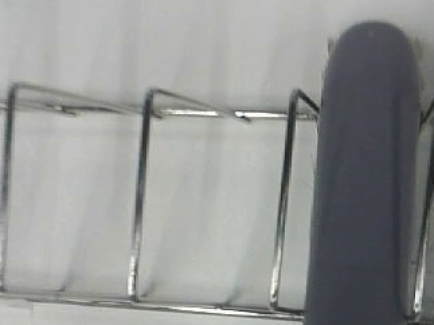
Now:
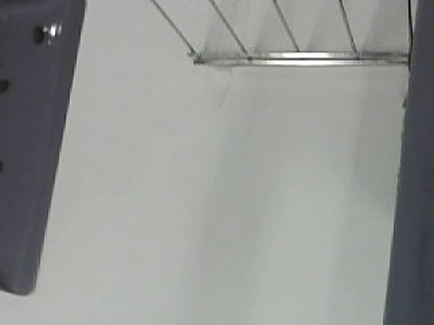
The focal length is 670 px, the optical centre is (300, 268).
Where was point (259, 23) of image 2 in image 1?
[75, 235]
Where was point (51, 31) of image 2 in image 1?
out of view
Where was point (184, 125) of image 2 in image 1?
out of view
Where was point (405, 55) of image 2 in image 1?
[298, 308]
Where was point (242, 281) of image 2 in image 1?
out of view
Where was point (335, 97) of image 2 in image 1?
out of view
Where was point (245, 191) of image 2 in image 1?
out of view
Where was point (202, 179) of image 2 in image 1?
out of view
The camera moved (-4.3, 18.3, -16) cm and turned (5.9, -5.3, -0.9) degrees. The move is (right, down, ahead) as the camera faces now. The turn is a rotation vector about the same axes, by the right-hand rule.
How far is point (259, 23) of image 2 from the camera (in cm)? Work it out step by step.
Match in image 1: (75, 235)
Lens distortion: small
Corrected for the turn = (75, 235) rotated by (-5.9, 5.3, 0.9) degrees = (142, 301)
Shift in y = 301 - 23 = 278 px
Pixels from centre = 301 - 268 = 33 px
Depth = (focal length * move down - pixels from centre * move ahead) / shift = (670 * 18.3 - 33 * (-16)) / 278 = (12261 - (-528)) / 278 = 12789 / 278 = 46.0 cm
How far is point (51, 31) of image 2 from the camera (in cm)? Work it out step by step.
Match in image 1: out of view, so can't triangulate
Depth by eye: about 49.8 cm
